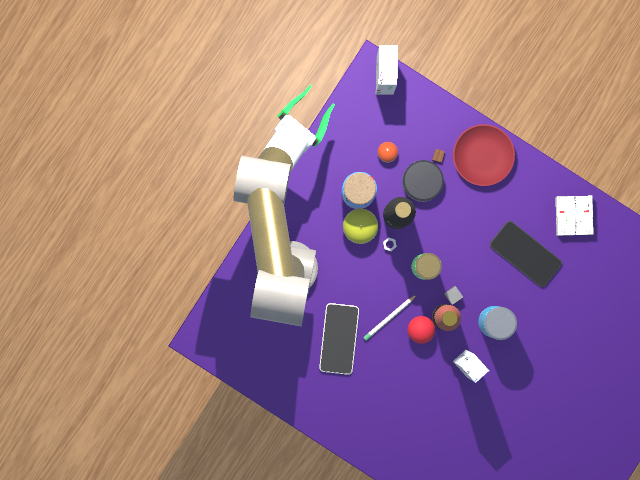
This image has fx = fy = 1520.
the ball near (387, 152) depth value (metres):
3.14
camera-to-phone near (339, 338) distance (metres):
3.16
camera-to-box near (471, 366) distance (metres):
2.99
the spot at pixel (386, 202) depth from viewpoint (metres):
3.18
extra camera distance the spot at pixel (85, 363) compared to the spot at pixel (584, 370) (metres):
0.72
